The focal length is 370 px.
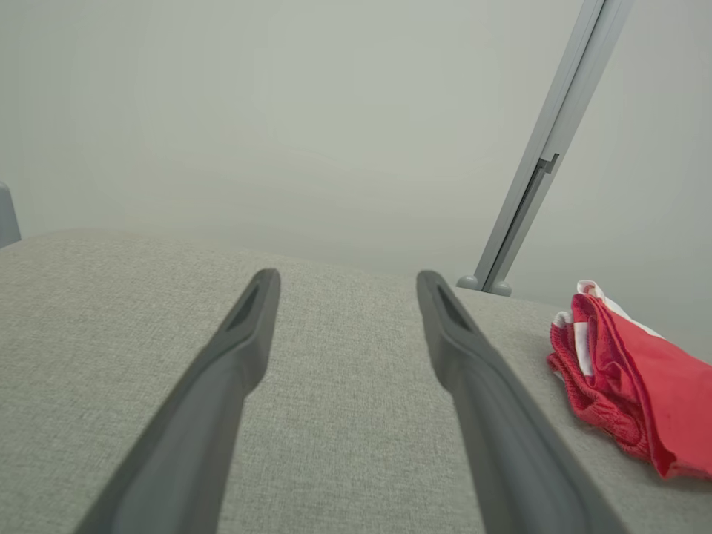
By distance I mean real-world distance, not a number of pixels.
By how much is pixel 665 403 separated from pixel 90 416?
36.1cm

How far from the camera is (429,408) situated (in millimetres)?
255

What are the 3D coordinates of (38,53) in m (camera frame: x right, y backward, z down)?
(-0.549, -0.591, -0.368)

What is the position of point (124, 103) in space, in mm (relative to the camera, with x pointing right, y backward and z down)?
(-408, -623, -289)

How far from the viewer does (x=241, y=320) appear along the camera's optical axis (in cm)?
8.7

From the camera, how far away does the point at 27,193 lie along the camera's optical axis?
0.723 meters

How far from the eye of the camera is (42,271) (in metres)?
0.326

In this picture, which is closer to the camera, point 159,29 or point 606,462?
point 606,462

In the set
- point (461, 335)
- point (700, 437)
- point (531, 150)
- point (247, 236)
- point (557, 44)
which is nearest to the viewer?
point (461, 335)

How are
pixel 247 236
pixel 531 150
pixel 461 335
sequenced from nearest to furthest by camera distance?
pixel 461 335, pixel 531 150, pixel 247 236

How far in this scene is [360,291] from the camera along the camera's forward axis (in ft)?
1.241

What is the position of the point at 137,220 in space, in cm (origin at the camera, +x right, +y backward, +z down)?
(-44.3, -73.1, -9.5)

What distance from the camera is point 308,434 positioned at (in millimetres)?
222

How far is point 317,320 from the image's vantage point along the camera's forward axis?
0.320 metres

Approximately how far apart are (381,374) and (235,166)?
0.531 meters

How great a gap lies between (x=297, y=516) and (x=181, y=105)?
65.8 centimetres

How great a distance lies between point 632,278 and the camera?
0.719 m

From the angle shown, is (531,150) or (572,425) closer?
(572,425)

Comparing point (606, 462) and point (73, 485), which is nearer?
point (73, 485)

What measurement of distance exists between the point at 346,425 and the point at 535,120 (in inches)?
23.06

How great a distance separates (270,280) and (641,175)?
0.765 m

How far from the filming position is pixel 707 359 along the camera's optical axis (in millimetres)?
388

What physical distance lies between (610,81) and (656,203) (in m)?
0.246
